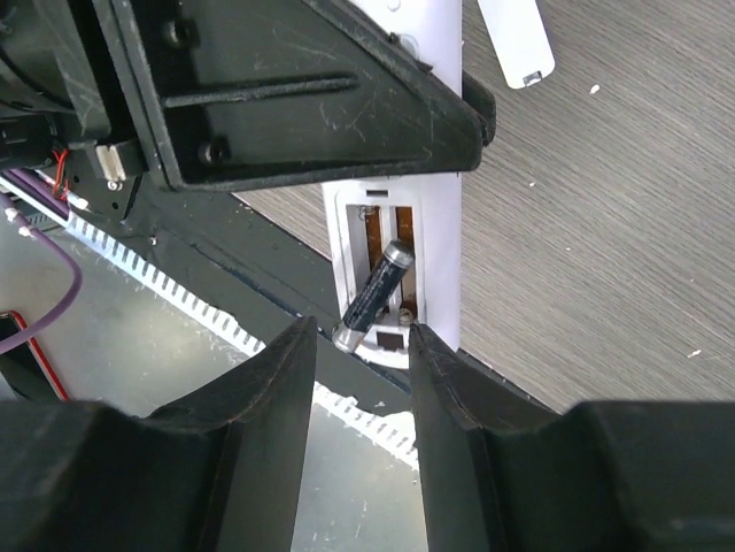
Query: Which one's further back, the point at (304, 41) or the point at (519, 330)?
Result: The point at (519, 330), by depth.
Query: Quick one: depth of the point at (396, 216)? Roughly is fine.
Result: About 14 cm.
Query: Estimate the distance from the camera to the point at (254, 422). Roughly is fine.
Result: It's roughly 7 cm from the lens.
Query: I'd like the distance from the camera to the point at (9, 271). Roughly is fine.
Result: Roughly 45 cm.
